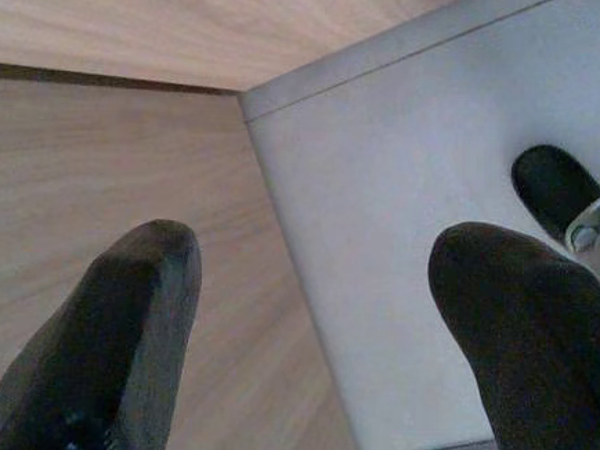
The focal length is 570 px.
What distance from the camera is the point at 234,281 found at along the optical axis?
58.7cm

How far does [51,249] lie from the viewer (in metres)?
0.368

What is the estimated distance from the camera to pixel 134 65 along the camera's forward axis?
1.386 feet

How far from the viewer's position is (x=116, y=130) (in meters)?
0.460

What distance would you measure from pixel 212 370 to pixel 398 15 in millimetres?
404

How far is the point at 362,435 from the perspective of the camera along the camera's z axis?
76.8 centimetres

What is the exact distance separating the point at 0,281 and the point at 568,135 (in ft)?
1.877

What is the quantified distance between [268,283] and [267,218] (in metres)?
0.093

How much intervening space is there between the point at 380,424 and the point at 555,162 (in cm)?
39.8

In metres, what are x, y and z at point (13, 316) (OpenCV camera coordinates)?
(-0.172, 0.055, 0.330)

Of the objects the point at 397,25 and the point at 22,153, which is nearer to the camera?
the point at 22,153

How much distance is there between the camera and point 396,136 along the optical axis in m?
0.681

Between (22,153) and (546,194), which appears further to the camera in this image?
(546,194)

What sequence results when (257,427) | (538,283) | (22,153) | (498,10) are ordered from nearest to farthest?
(538,283)
(22,153)
(257,427)
(498,10)

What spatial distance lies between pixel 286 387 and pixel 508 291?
57.5 cm

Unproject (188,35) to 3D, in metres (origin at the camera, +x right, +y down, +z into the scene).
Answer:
(-0.081, -0.137, 0.399)

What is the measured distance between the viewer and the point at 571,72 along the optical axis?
1.989 ft

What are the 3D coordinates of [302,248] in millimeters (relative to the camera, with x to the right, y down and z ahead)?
(2, 32, 748)

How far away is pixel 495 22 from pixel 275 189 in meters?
0.331

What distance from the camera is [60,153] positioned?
1.300ft

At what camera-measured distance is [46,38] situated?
31.2cm

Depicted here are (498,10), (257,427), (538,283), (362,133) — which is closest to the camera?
(538,283)

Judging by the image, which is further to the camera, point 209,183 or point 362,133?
point 362,133
